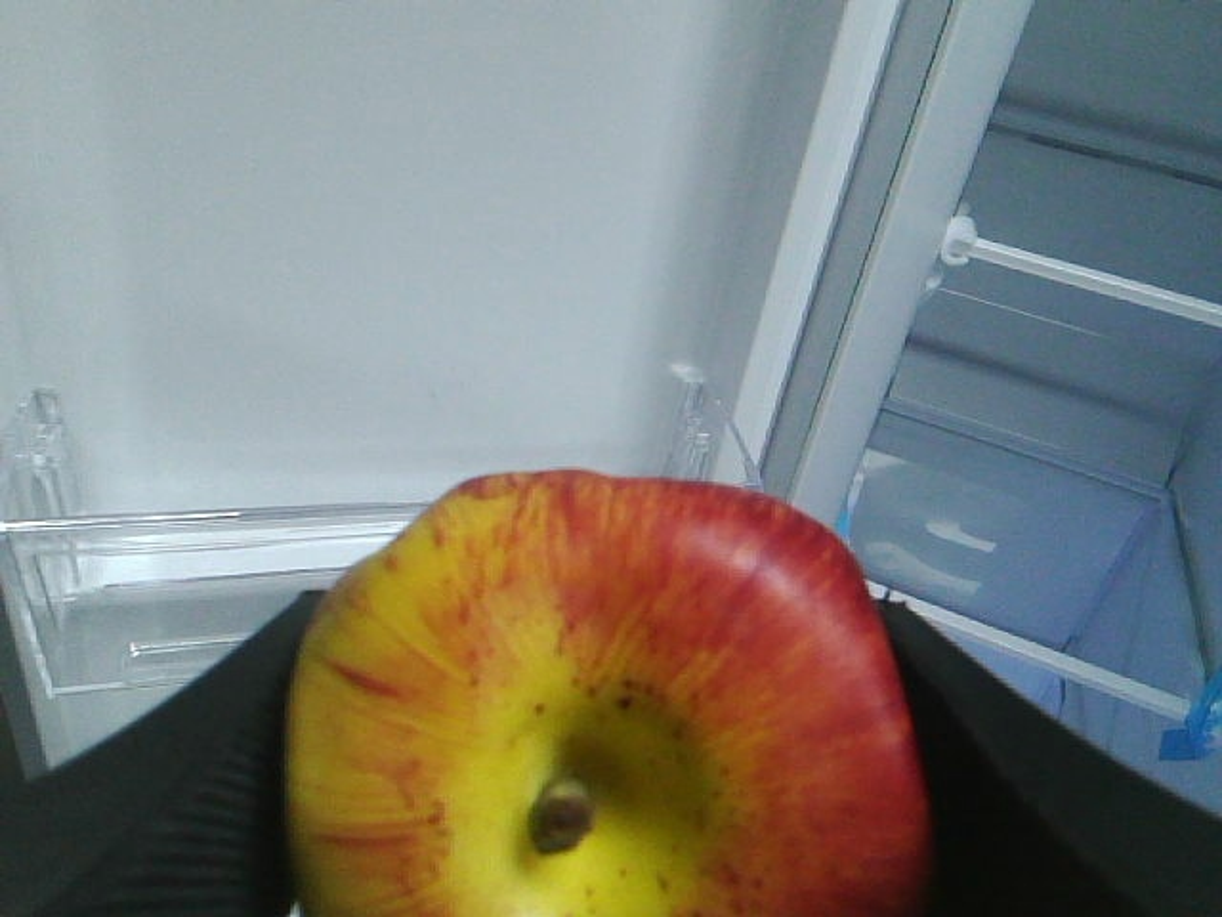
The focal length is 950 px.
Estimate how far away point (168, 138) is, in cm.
33.2
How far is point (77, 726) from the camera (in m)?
0.419
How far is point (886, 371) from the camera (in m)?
0.446
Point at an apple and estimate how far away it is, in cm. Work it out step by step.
Location: (596, 696)
Edges: (291, 693), (902, 693)
Span in pixels = 902 − 291 = 611 px
Actual span ≈ 5.8 cm
Depth = focal length × actual span / span in pixels = 950 × 5.8 / 611 = 9.0 cm
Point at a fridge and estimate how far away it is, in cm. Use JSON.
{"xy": [871, 262], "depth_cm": 40.3}
